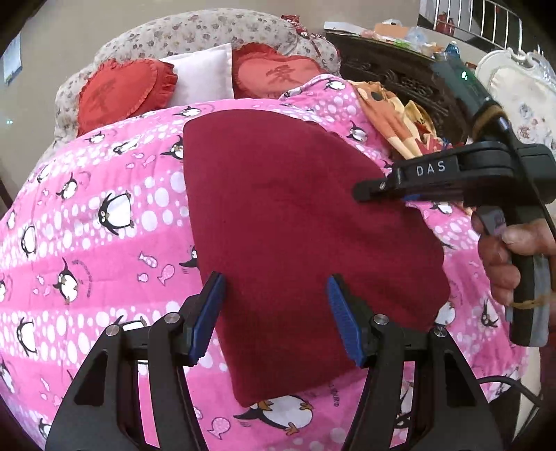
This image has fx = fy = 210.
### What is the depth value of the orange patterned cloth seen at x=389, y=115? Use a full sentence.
The orange patterned cloth seen at x=389, y=115 appears at a camera distance of 35.0 centimetres.

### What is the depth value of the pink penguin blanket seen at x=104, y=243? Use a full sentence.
The pink penguin blanket seen at x=104, y=243 appears at a camera distance of 18.1 centimetres.

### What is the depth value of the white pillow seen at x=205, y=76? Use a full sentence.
The white pillow seen at x=205, y=76 appears at a camera distance of 55.7 centimetres.

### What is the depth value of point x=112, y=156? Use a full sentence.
Point x=112, y=156 appears at a camera distance of 23.4 centimetres.

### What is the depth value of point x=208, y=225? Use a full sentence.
Point x=208, y=225 appears at a camera distance of 15.5 centimetres.

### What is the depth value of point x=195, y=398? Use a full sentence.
Point x=195, y=398 appears at a camera distance of 11.3 centimetres.

